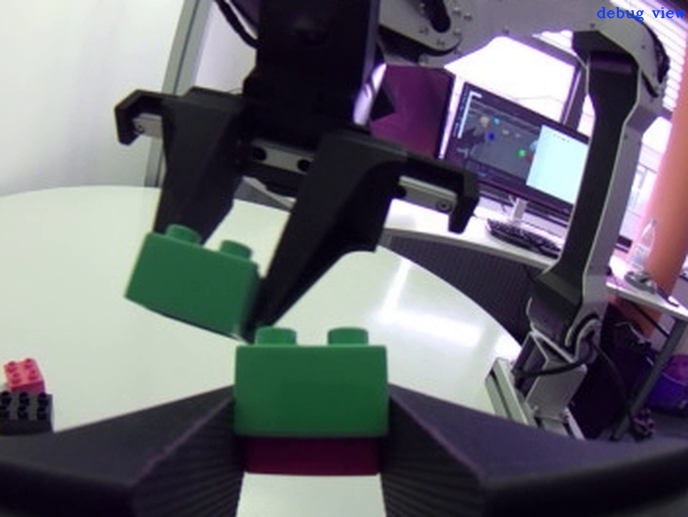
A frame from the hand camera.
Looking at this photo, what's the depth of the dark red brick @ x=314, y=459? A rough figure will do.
9 cm
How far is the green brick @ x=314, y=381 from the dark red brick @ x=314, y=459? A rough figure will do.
2 cm
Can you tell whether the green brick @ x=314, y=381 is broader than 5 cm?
no
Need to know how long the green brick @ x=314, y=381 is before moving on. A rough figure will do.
3 cm
